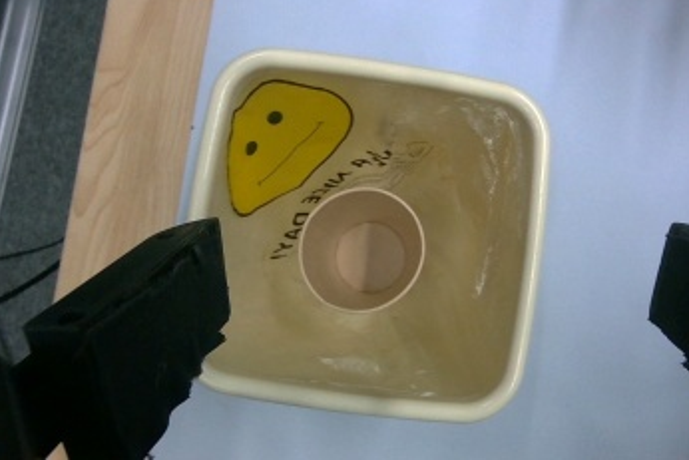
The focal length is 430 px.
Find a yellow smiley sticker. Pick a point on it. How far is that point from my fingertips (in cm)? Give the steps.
Where the fingertips would meet: at (435, 250), depth ≈ 11.4 cm
Yellow smiley sticker: at (291, 120), depth ≈ 23.2 cm
Forward = object depth − fingertip depth = 23.2 − 11.4 = 11.8 cm
Right of the fingertips ≈ -6.7 cm
Down from the fingertips ≈ -6.2 cm
Distance = √(forward² + right² + down²) = √(11.8² + (-6.7)² + (-6.2)²) = 14.9 cm
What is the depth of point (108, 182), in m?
0.35
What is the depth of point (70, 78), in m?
0.97
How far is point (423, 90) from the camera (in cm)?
20.4
